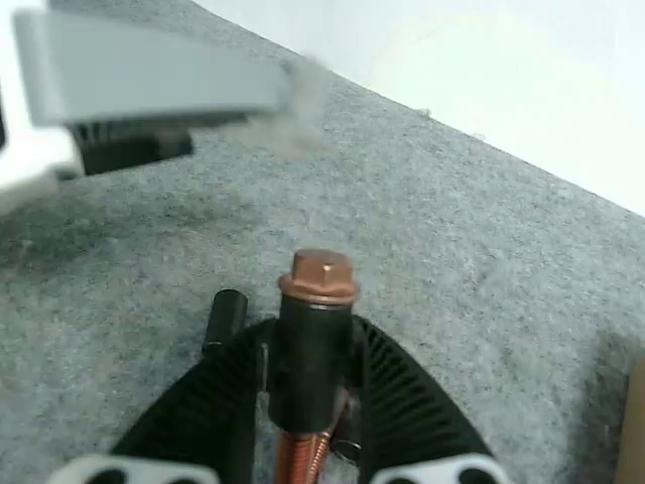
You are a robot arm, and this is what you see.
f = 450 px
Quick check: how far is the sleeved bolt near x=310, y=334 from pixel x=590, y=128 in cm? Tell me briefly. Approximately 37.2 cm.
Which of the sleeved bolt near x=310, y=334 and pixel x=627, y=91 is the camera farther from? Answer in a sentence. Pixel x=627, y=91 is further away.
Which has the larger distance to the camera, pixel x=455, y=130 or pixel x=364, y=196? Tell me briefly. Probably pixel x=455, y=130.
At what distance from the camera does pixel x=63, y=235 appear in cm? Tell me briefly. Roughly 25.8 cm.
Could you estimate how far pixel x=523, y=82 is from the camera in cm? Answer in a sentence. That's 40.3 cm.
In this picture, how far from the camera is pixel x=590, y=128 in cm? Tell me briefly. About 38.8 cm from the camera.
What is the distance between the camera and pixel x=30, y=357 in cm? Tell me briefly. Around 20.2 cm.
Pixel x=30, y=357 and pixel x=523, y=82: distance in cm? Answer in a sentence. That's roughly 41.0 cm.
